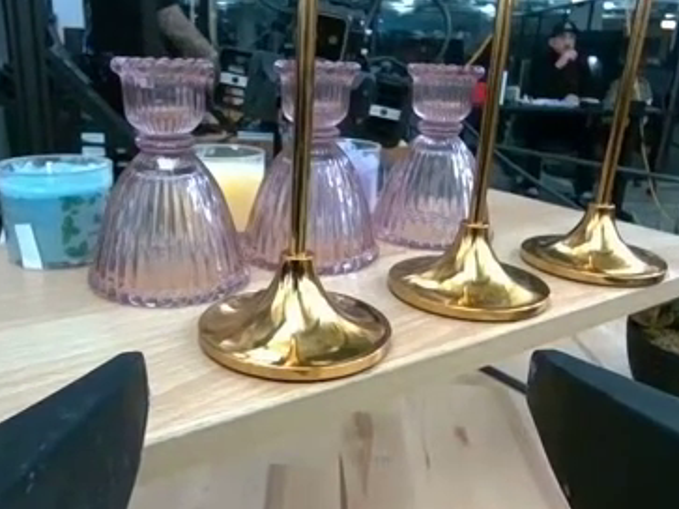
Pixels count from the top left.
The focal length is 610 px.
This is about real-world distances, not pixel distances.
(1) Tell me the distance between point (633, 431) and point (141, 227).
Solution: Around 0.195 metres
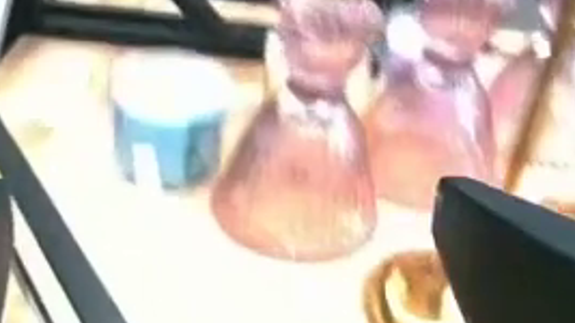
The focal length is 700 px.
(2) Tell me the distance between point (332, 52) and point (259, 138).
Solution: Around 0.043 metres
